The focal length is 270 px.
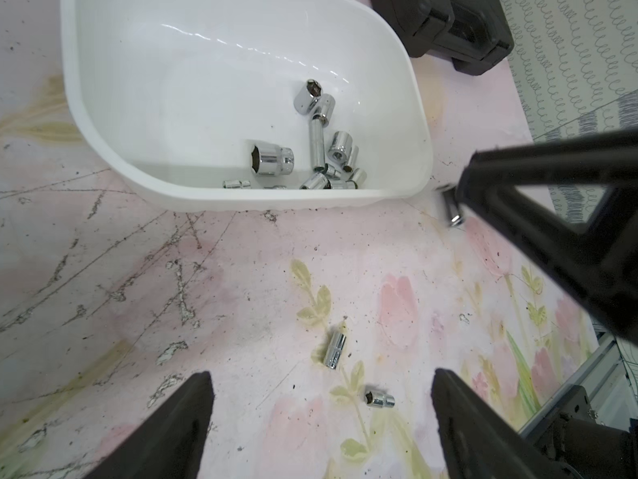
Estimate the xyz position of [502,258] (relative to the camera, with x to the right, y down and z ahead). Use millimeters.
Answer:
(265, 26, 390)

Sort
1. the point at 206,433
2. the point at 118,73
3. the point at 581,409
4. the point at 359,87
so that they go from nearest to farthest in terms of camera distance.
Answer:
the point at 206,433
the point at 118,73
the point at 359,87
the point at 581,409

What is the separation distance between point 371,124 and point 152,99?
205 millimetres

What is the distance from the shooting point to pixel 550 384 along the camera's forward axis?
0.380 m

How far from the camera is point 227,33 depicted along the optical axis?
0.227m

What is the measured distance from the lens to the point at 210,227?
20.2 cm

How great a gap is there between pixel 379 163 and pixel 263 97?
0.131 m

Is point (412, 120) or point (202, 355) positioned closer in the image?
point (202, 355)

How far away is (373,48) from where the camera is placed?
260 millimetres

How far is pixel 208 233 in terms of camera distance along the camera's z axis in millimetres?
200

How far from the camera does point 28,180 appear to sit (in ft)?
0.518

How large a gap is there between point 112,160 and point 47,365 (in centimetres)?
11.1

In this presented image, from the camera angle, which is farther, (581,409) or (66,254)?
(581,409)

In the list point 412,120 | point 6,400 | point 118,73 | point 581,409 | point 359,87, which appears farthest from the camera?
point 581,409

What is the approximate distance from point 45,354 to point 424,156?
29.1cm

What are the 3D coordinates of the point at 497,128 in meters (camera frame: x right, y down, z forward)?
(0.315, -0.183, 0.473)

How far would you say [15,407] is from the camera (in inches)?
5.46

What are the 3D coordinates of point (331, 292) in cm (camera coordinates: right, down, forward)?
(1.1, 4.4, 23.9)

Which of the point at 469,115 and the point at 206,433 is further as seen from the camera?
the point at 469,115

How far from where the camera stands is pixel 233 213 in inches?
8.36

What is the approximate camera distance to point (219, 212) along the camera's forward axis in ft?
0.679

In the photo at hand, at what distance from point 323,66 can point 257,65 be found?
7.0 centimetres

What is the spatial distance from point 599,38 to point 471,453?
0.751 metres
